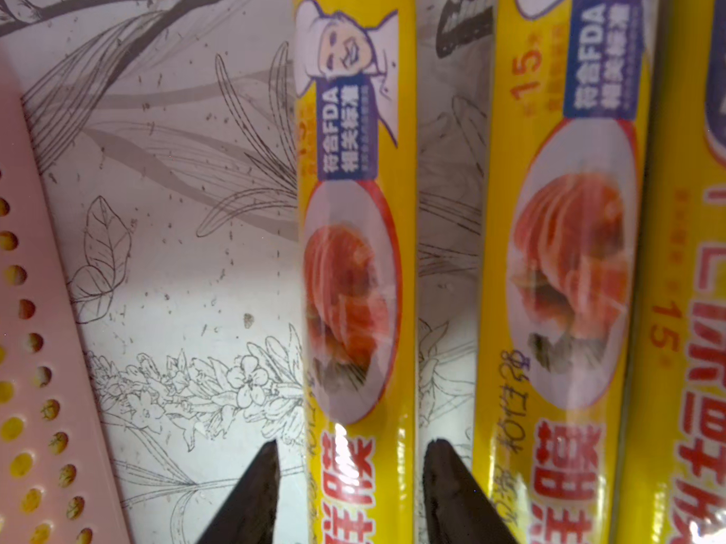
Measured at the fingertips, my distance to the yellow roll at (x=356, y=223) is 2.4in.
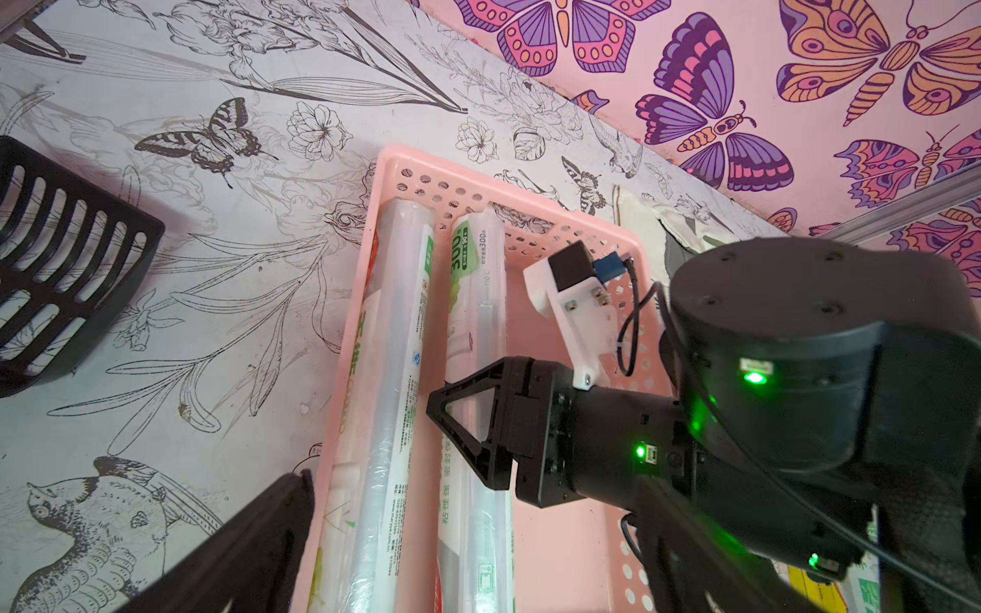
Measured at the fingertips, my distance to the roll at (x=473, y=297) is 6.7in.
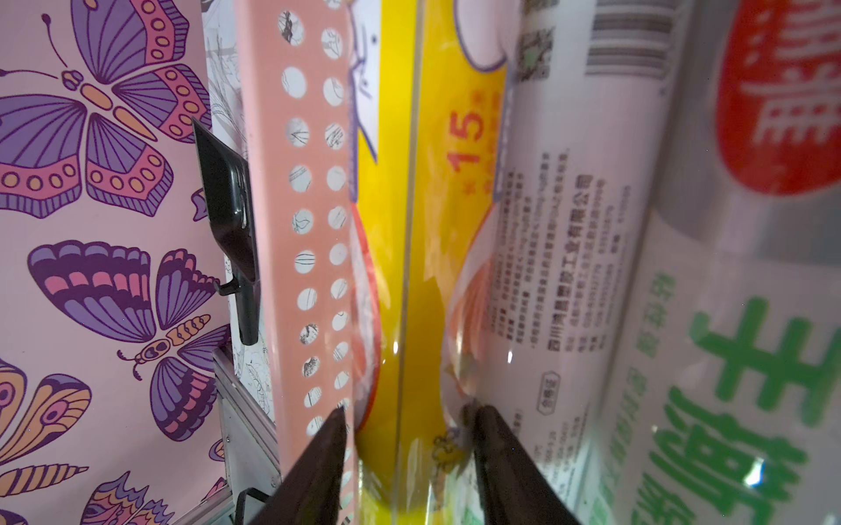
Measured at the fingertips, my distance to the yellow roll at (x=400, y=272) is 2.2in.
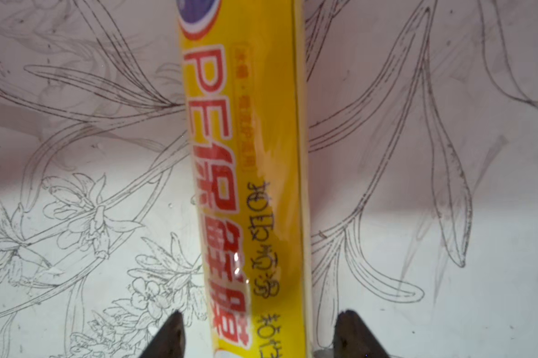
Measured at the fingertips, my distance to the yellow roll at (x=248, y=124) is 2.3in.
